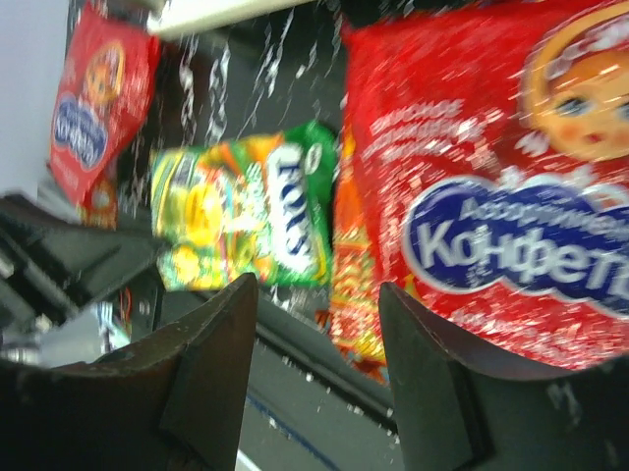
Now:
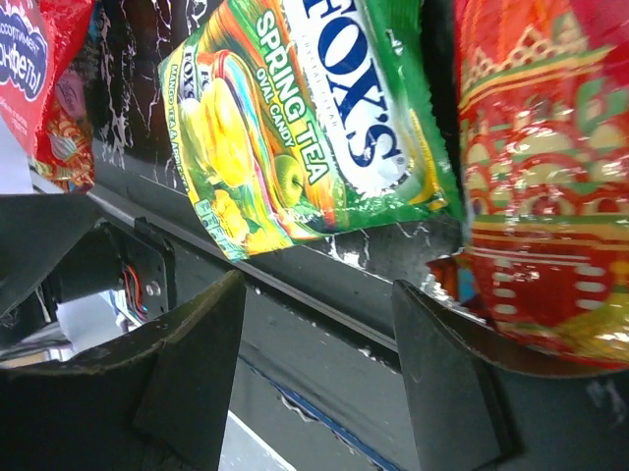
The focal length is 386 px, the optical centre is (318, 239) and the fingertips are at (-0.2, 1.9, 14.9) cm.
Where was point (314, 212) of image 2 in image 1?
[255, 272]
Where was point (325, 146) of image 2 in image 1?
[272, 240]
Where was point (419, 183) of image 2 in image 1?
[317, 268]
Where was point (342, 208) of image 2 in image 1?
[273, 273]
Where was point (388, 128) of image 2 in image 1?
[307, 241]
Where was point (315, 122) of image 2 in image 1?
[269, 227]
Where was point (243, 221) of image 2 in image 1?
[197, 268]
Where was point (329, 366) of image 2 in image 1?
[263, 370]
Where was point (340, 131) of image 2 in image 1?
[283, 236]
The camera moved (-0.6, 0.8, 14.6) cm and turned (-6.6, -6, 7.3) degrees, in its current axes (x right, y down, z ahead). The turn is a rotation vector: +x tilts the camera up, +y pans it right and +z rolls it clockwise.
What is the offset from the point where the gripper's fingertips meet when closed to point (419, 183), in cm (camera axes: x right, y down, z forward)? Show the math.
In image 1: (317, 268)
Lens distortion: small
Corrected for the turn = (317, 268) rotated by (6.6, 6, -7.3) degrees = (358, 221)
Shift in x = 358 - 419 = -61 px
Pixels from centre = 358 - 318 = 40 px
Depth = (focal length × move right - pixels from centre × move ahead) / shift = (386 × (-0.6) - 40 × 14.6) / (-61) = (-231.6 - 584) / (-61) = -815.6 / (-61) = 13.4 cm
Right of the camera = (x - centre x) × depth / focal length = (419 - 318) × 13.4 / 386 = 3.5 cm
Down from the camera = (y - centre y) × depth / focal length = (183 - 239) × 13.4 / 386 = -1.9 cm
Offset = (right, down, depth) - fingertips = (3.5, -1.9, 13.4) - (-0.2, 1.9, 14.9) = (3.7, -3.8, -1.5) cm
Would closing now pinch that exact spot? no
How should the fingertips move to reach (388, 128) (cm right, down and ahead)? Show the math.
In image 1: (307, 241)
Lens distortion: small
Corrected for the turn = (307, 241) rotated by (6.6, 6, -7.3) degrees = (345, 195)
Shift in y = 195 - 128 = 67 px
Pixels from centre = 195 - 239 = -44 px
Depth = (focal length × move down - pixels from centre × move ahead) / shift = (386 × 0.8 - (-44) × 14.6) / 67 = (308.8 - (-642.4)) / 67 = 951.2 / 67 = 14.2 cm
Right of the camera = (x - centre x) × depth / focal length = (388 - 318) × 14.2 / 386 = 2.6 cm
Down from the camera = (y - centre y) × depth / focal length = (128 - 239) × 14.2 / 386 = -4.1 cm
Offset = (right, down, depth) - fingertips = (2.6, -4.1, 14.2) - (-0.2, 1.9, 14.9) = (2.8, -6.0, -0.7) cm
Would closing now pinch that exact spot? no
